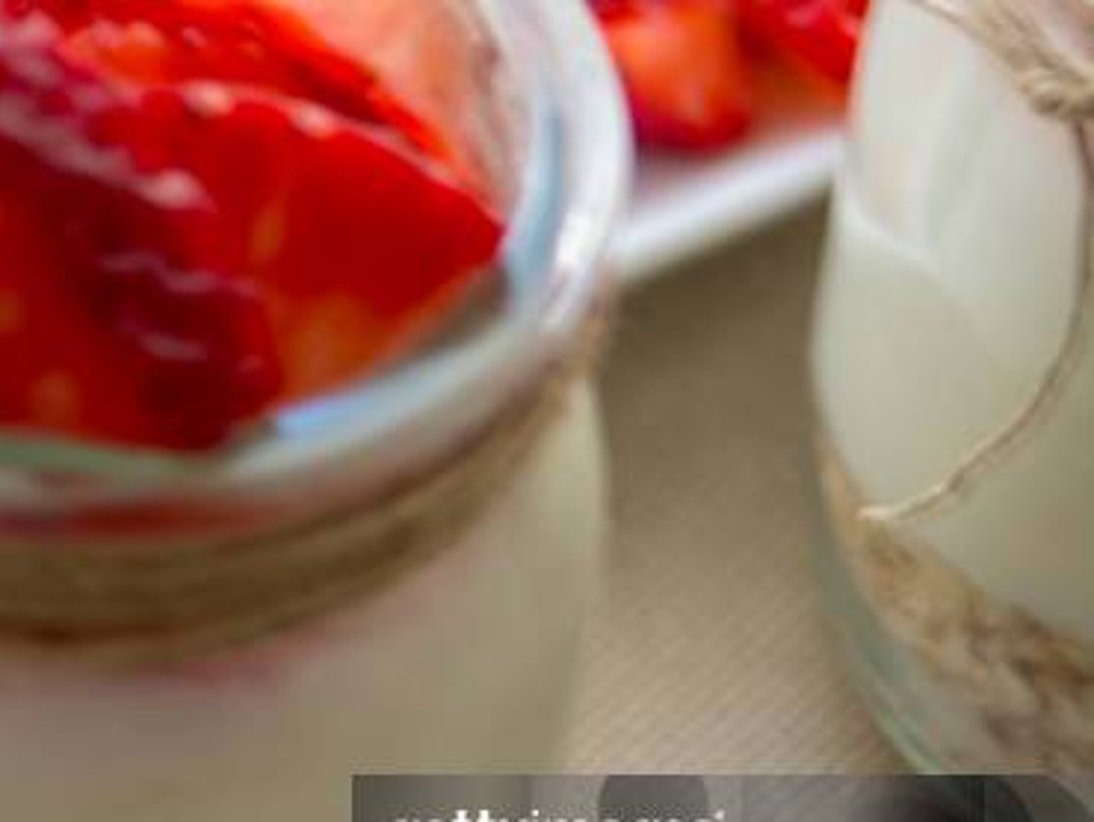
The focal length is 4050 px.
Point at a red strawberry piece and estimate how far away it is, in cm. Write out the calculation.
Position in the image: (332, 226)
Opposite edges: (184, 90), (430, 317)
Span in the image = √((430 - 184)² + (317 - 90)²) = 335 px
True span ≈ 2.0 cm
Depth = focal length × true span / span in the image = 4050 × 2.0 / 335 = 24.2 cm
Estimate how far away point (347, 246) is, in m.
0.244
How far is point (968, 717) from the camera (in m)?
0.317
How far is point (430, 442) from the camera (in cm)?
23.5
